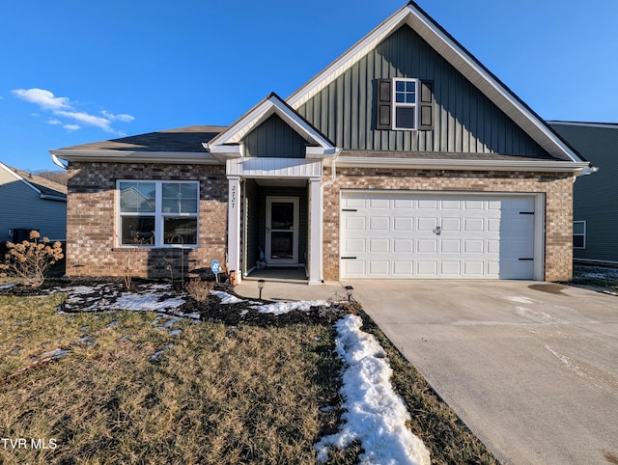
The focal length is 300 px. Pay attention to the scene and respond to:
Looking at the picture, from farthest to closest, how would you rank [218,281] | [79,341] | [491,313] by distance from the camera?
[218,281]
[491,313]
[79,341]

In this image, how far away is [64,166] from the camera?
25.0 ft

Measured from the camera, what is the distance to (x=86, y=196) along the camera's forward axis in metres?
7.50

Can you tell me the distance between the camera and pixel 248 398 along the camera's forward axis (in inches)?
99.7

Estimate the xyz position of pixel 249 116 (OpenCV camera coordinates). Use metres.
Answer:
(-1.31, -2.56, 6.57)

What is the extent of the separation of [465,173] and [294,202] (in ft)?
17.5

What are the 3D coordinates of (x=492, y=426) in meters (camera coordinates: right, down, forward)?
(1.38, 1.46, 2.24)

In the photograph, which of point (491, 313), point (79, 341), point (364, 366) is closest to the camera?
point (364, 366)

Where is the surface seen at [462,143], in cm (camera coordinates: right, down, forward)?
(429, -250, 835)

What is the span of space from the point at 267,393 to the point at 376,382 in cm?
100

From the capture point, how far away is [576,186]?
14.4 m

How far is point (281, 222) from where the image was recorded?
10.5 m

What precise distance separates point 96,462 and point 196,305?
337 centimetres

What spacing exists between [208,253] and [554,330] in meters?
7.05

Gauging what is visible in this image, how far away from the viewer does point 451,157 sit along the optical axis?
7.86 meters

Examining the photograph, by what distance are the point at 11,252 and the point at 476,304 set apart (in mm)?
9708

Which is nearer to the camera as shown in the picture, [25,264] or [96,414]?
[96,414]

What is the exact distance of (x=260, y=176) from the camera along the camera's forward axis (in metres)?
7.02

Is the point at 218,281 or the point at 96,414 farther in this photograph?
the point at 218,281

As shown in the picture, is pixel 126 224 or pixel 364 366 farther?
pixel 126 224

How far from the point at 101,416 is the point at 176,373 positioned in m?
0.69

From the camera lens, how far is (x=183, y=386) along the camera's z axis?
8.83 ft

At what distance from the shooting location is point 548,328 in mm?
4383
